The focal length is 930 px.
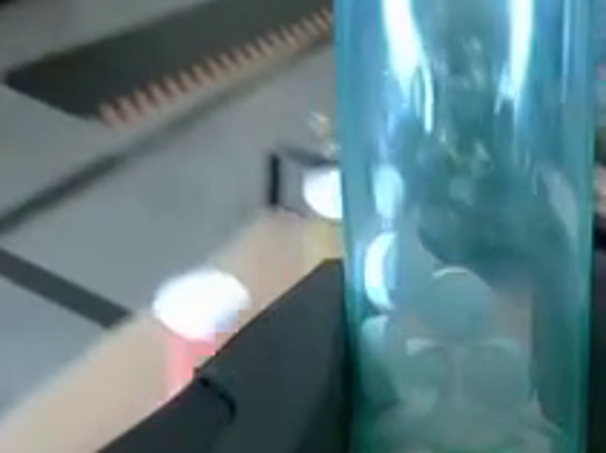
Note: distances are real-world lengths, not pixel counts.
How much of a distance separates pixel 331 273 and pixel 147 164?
2.366 metres

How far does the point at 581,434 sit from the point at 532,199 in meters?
0.023

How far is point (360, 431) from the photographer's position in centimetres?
9.0

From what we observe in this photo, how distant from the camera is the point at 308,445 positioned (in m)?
0.068

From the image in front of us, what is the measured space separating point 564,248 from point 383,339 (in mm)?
18

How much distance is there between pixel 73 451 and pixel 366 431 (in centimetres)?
26.2

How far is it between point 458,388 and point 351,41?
3.3 cm

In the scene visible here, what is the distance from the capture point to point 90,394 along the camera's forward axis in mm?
355

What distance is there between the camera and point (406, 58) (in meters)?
0.080

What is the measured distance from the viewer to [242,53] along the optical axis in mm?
3047

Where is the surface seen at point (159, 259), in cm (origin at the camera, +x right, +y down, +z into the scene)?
(-30.6, 6.7, 207.2)

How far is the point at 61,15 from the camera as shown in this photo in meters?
3.248

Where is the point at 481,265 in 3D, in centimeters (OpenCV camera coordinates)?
(1.6, 0.3, 8.2)

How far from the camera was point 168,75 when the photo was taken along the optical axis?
113.13 inches

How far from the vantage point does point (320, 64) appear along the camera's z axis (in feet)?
9.847

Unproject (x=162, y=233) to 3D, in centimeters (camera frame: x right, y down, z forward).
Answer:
(-31.4, 1.2, 215.9)

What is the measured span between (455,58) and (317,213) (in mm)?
289

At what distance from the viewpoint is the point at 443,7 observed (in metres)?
0.078
